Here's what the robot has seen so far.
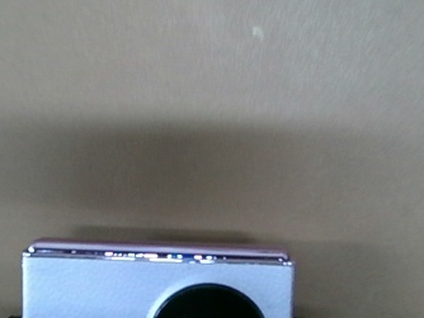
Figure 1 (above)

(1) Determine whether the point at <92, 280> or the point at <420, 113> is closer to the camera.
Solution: The point at <92, 280>.
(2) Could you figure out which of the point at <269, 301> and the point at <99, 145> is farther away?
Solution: The point at <99, 145>.
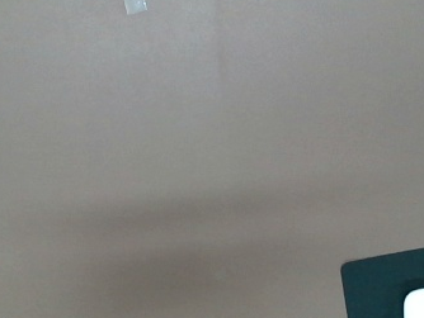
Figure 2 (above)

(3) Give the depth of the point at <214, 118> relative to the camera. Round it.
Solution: About 23 inches.
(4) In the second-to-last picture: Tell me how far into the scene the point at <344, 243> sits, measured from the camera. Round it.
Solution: About 7 inches.
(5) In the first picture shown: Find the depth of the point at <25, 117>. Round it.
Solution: About 6 inches.
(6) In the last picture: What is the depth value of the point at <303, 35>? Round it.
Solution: About 23 inches.
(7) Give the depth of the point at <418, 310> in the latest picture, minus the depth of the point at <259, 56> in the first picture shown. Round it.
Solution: 18 inches.
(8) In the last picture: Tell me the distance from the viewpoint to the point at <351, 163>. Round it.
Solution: About 24 inches.
